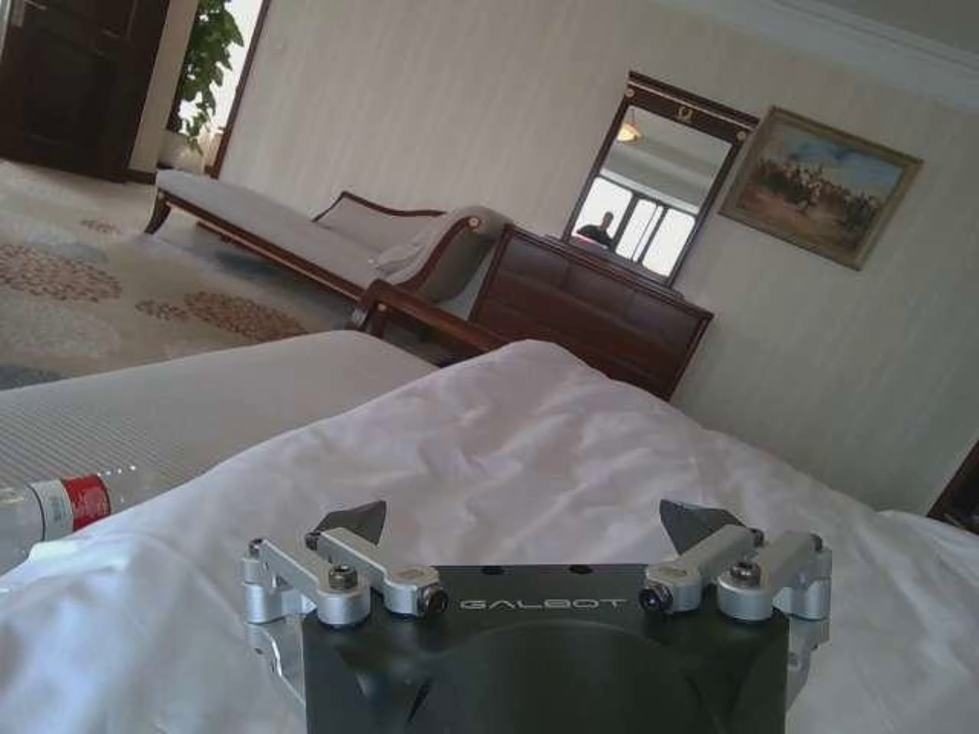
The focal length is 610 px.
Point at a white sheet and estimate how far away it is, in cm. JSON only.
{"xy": [511, 457], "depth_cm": 77.9}
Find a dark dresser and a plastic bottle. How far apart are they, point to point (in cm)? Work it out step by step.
Dark dresser: at (572, 297), depth ~ 306.0 cm
Plastic bottle: at (39, 511), depth ~ 54.6 cm
Difference across the image ~ 97.2 cm
Depth difference = 306.0 - 54.6 = 251.4 cm
Total distance = sqrt(difference across the image**2 + depth difference**2) = sqrt(97.2**2 + 251.4**2) = 269.5 cm
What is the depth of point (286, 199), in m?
3.839
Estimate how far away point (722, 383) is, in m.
3.379
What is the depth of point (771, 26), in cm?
306.0
